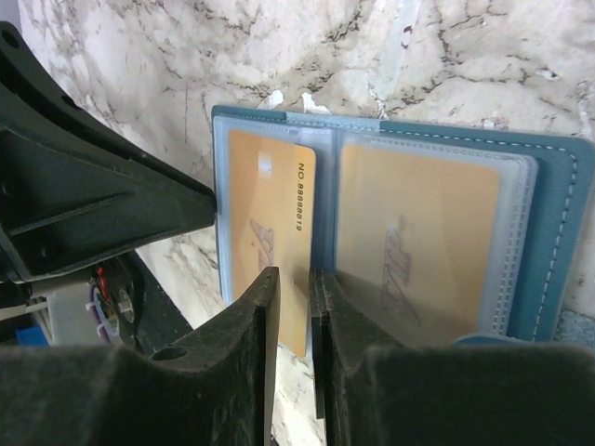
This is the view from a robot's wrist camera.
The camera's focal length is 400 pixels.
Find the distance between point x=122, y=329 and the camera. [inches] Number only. 15.1
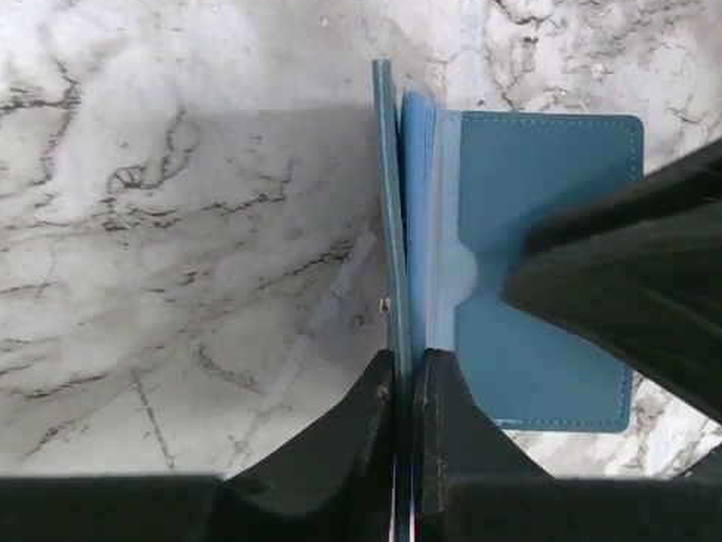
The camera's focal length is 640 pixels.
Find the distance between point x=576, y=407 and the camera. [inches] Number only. 7.8
